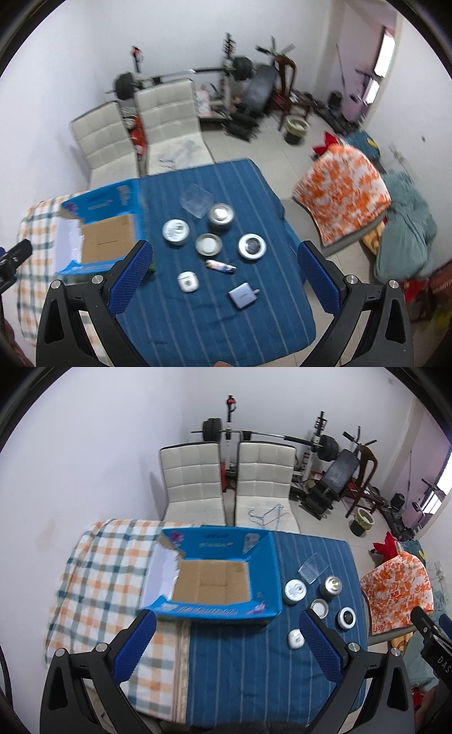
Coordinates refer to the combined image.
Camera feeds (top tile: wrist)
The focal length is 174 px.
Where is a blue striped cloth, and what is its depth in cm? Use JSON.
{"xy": [226, 325], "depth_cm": 34.4}
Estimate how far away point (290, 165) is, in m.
1.644
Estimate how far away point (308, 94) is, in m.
2.169
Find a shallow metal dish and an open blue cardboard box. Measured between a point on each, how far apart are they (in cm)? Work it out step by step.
Shallow metal dish: at (208, 244), depth ≈ 45.5 cm
Open blue cardboard box: at (107, 240), depth ≈ 45.2 cm
Offset across the image ≈ 33.6 cm
Depth offset = 45.5 - 45.2 = 0.3 cm
Distance = sqrt(offset across the image^2 + depth offset^2) = sqrt(33.6^2 + 0.3^2) = 33.6 cm
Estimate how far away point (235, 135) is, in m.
1.882
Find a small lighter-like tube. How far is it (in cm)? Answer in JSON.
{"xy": [221, 266], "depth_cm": 43.0}
